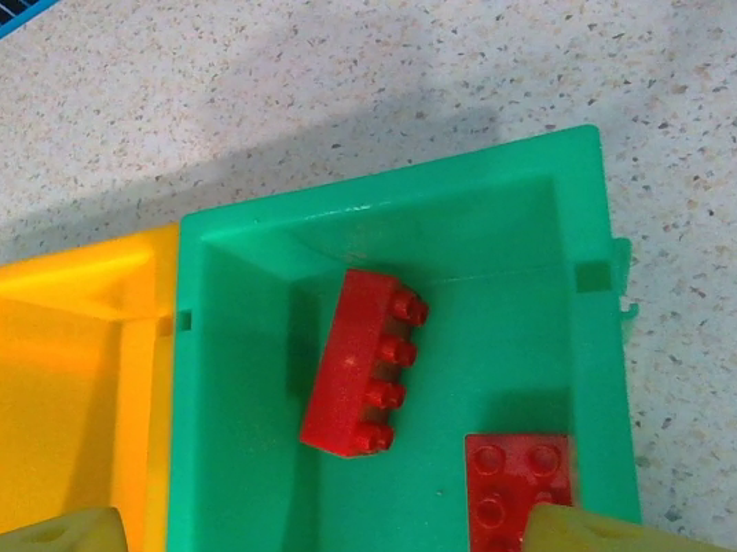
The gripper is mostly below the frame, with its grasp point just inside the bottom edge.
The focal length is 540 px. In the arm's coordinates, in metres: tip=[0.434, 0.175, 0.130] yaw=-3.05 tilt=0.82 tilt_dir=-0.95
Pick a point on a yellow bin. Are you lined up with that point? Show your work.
Yellow bin: at (61, 431)
Spot straight below the gripper: (461, 498)
Error right in the picture ≈ -0.183 m
Error up in the picture ≈ 0.026 m
Picture right, in the arm's axes = (cos(yaw), sin(yaw)) = (cos(-3.05), sin(-3.05)) = (-0.996, -0.091)
Picture up, in the arm's axes = (-sin(yaw), cos(yaw)) = (0.091, -0.996)
Move = error right * picture right + error up * picture up = -0.183 * (-0.996, -0.091) + 0.026 * (0.091, -0.996) = (0.185, -0.009) m
New position = tip + move = (0.434, 0.175) + (0.185, -0.009) = (0.619, 0.166) m
Length of the move = sqrt(0.185^2 + (-0.009)^2) = 0.185 m
Lined up (within 0.02 m)? 0.185 >= 0.02, so no
